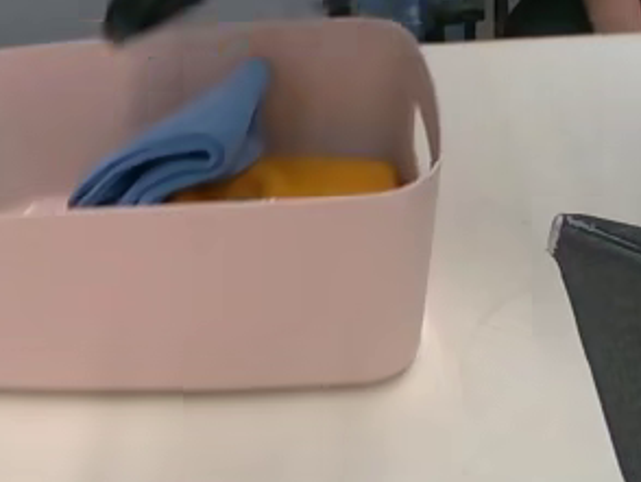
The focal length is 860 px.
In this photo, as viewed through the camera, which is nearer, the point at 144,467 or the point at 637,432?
the point at 637,432

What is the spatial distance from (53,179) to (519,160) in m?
0.258

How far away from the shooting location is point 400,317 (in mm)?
338

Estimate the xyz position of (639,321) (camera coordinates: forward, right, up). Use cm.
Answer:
(8.9, 3.0, -0.7)

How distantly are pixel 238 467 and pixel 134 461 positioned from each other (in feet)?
0.134

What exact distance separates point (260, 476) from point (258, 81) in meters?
0.193

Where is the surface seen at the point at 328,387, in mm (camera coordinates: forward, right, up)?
(356, 2, -58)

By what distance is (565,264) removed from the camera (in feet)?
0.338

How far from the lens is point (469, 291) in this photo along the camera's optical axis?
404 millimetres

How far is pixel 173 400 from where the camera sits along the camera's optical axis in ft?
1.165

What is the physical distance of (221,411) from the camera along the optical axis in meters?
0.350

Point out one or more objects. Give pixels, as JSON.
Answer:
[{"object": "tub", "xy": [184, 280]}]

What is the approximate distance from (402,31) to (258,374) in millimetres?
172

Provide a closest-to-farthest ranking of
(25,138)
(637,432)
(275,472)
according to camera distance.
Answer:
1. (637,432)
2. (275,472)
3. (25,138)

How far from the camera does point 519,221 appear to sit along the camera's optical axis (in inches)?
17.54

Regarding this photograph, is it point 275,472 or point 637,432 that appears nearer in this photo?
point 637,432

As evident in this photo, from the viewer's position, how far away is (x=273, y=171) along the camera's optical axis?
1.362 ft

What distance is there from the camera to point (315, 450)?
33.2cm
